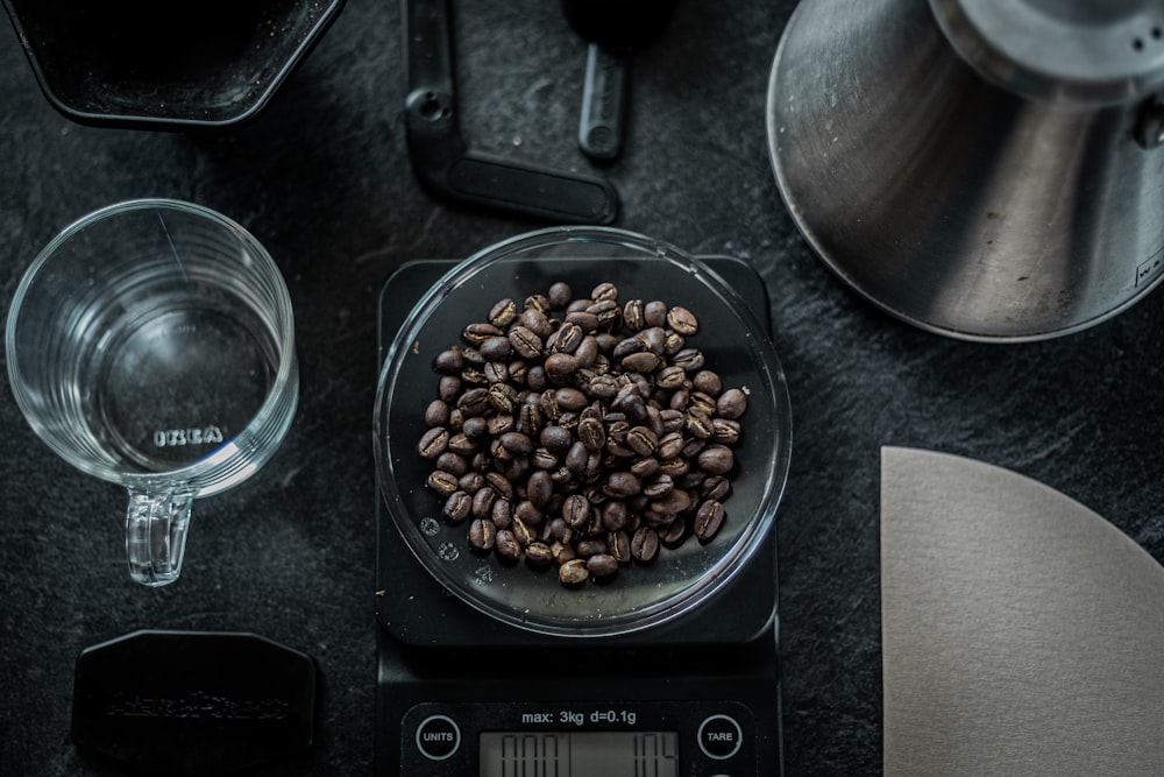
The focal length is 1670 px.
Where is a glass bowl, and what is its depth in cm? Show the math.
Pixel: (632, 580)
Edges: (503, 241), (664, 622)
Size in the image = √((664 − 503)² + (622 − 241)²) = 414 px
Real size ≈ 13.5 cm
Distance = focal length × real size / size in the image = 1670 × 13.5 / 414 = 54.5 cm
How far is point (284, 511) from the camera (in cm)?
57.9
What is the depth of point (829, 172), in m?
0.528
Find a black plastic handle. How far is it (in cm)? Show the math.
Pixel: (603, 104)
Edges: (600, 161), (605, 48)
Size in the image = √((605 − 600)² + (161 − 48)²) = 113 px
Real size ≈ 4.0 cm
Distance = focal length × real size / size in the image = 1670 × 4.0 / 113 = 59.1 cm
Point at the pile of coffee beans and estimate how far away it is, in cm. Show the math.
Pixel: (582, 431)
Edges: (426, 419), (736, 443)
Size in the image = √((736 − 426)² + (443 − 419)²) = 311 px
Real size ≈ 10.0 cm
Distance = focal length × real size / size in the image = 1670 × 10.0 / 311 = 53.7 cm
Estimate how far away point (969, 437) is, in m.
0.584
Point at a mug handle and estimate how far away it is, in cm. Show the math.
Pixel: (156, 535)
Edges: (150, 585), (162, 491)
Size in the image = √((162 − 150)² + (585 − 491)²) = 95 px
Real size ≈ 3.0 cm
Distance = focal length × real size / size in the image = 1670 × 3.0 / 95 = 52.7 cm
